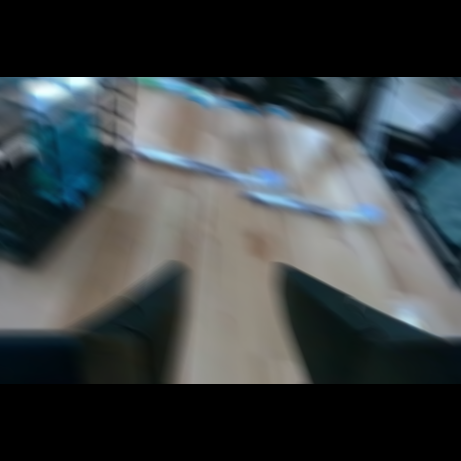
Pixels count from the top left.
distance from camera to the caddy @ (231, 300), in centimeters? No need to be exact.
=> 23 centimetres, roughly.
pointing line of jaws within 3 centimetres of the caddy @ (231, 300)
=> No
